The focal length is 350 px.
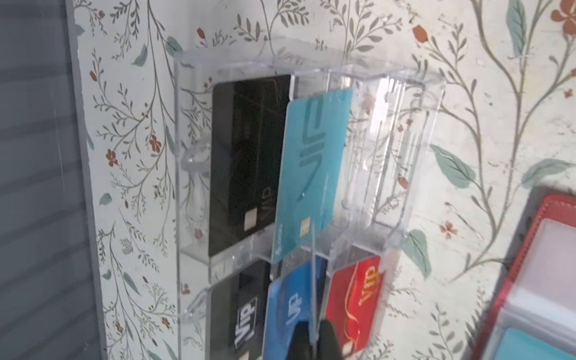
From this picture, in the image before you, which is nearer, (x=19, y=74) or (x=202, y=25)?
(x=202, y=25)

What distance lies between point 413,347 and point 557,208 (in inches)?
5.55

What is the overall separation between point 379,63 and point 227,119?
0.10m

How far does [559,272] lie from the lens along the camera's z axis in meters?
0.18

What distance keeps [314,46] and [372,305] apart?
0.17m

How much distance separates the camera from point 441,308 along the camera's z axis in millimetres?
239

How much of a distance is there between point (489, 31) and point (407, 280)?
0.16m

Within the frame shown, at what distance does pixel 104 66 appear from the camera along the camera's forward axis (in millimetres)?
340

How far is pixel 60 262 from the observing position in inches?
19.42

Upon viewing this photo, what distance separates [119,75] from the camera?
0.33 meters

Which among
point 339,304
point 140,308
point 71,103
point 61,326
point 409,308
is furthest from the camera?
point 61,326

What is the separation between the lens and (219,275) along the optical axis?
0.656 ft

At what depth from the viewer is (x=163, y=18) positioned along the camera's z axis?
11.04 inches

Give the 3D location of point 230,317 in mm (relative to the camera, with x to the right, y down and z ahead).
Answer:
(-32, 74, 220)

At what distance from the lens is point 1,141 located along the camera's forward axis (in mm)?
379

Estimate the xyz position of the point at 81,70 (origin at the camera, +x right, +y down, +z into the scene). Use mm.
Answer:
(-205, -104, 360)

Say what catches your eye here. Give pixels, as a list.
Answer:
- clear acrylic rack (402, 129)

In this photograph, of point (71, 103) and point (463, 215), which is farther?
point (71, 103)
